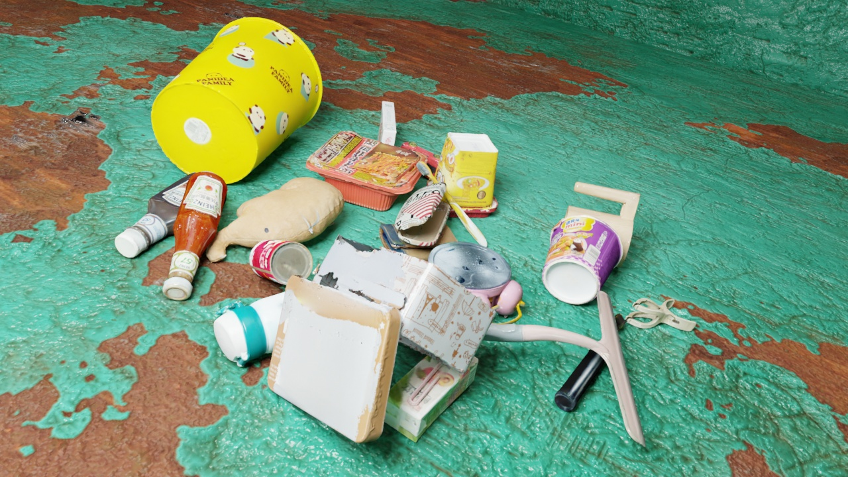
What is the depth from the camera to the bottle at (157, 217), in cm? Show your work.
Edge pixels: (190, 175), (120, 253)
Physical span across the line of sight ≈ 15.5 cm
Span in pixels = √((190 - 120)² + (253 - 175)²) = 105 px
Focal length ≈ 610 px
Depth = focal length × physical span / span in pixels = 610 × 15.5 / 105 = 90.0 cm
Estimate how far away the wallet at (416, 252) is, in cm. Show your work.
Edge pixels: (383, 246), (457, 241)
Physical span across the line of sight ≈ 11.7 cm
Span in pixels = √((457 - 383)² + (246 - 241)²) = 74 px
Depth = focal length × physical span / span in pixels = 610 × 11.7 / 74 = 96.4 cm
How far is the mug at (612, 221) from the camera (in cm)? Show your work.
Edge pixels: (634, 192), (620, 263)
Physical span across the line of sight ≈ 11.7 cm
Span in pixels = √((634 - 620)² + (263 - 192)²) = 72 px
Depth = focal length × physical span / span in pixels = 610 × 11.7 / 72 = 99.1 cm
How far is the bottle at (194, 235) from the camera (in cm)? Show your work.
Edge pixels: (212, 173), (172, 299)
Physical span across the line of sight ≈ 18.1 cm
Span in pixels = √((212 - 172)² + (299 - 173)²) = 132 px
Depth = focal length × physical span / span in pixels = 610 × 18.1 / 132 = 83.6 cm
